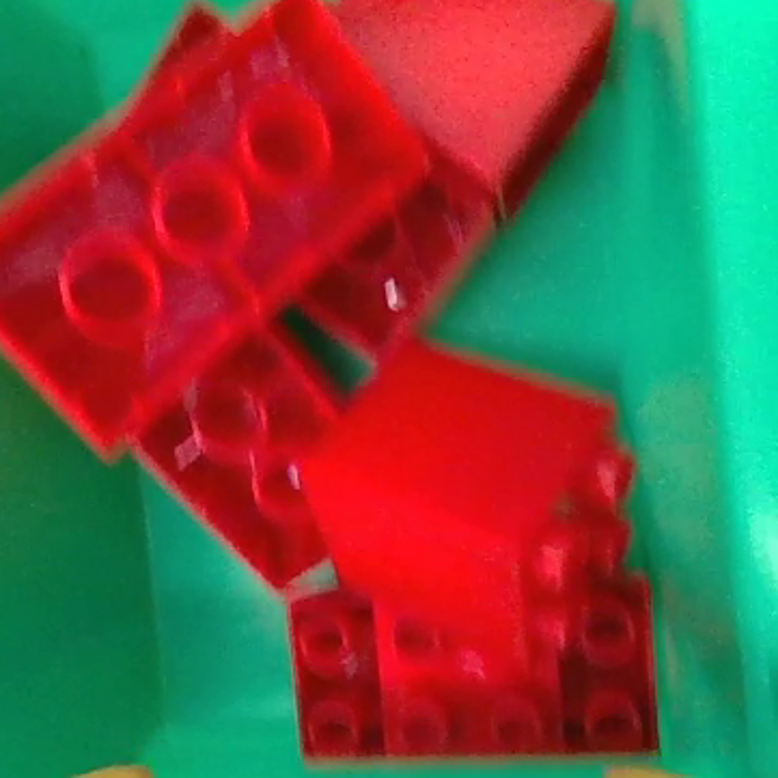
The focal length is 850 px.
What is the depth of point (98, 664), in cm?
15.4
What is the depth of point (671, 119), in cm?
9.5
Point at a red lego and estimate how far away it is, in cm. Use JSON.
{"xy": [179, 227], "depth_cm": 11.6}
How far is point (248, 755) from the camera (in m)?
0.16
